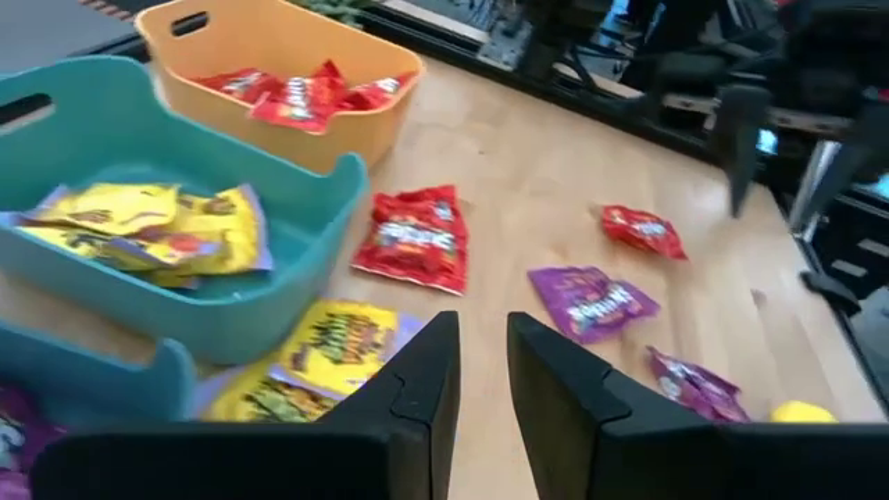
Operator: Moving your eyes downward from the top of the picture, which do you hit first: the yellow candy packet @ column 113, row 209 or the purple crinkly candy packet @ column 29, row 432?
Robot: the yellow candy packet
Operator: Is the purple crinkly candy packet @ column 29, row 432 inside a full-height crop that spans from the image's right edge to the gripper?
Robot: no
Operator: When listing objects in order starting from the image's left edge, does the yellow candy packet @ column 113, row 209 come before or after the gripper?
Robot: before
Operator: Judging by the camera image, is 'the gripper is not to the right of the purple crinkly candy packet @ column 29, row 432' false or true?
Robot: false
Operator: Taking the yellow candy packet @ column 113, row 209 as zero, is the gripper's sideways error toward the camera's right or left?
Robot: right
